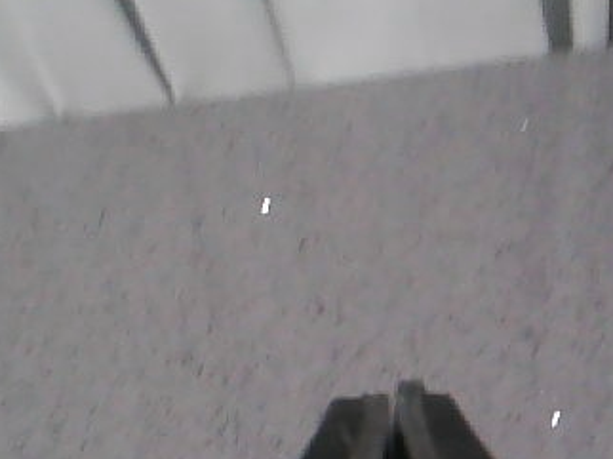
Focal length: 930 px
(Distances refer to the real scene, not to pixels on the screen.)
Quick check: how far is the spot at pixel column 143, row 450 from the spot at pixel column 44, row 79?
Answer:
315 millimeters
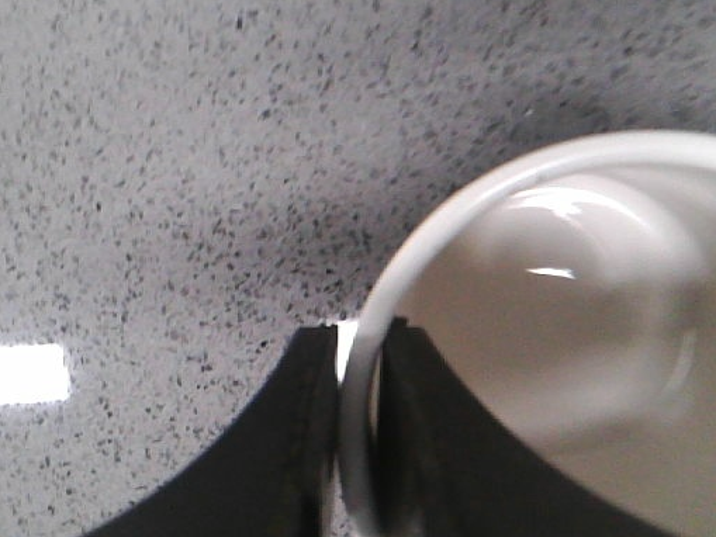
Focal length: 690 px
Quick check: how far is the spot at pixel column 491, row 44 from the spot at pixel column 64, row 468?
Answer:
191 millimeters
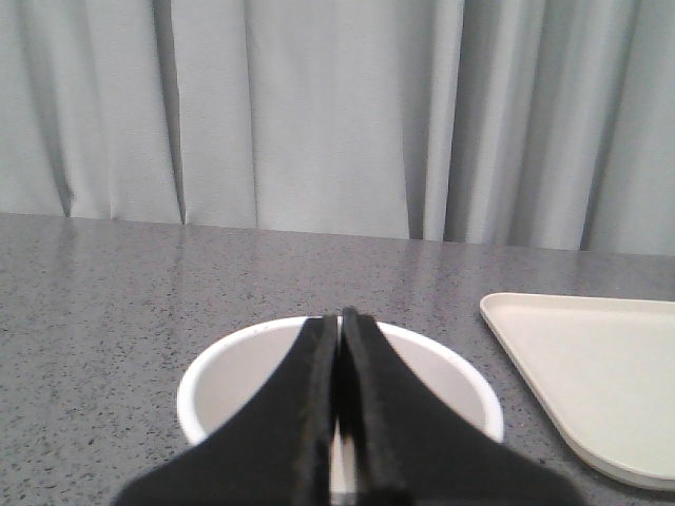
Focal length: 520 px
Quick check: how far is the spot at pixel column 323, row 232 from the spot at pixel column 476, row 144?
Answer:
218 millimeters
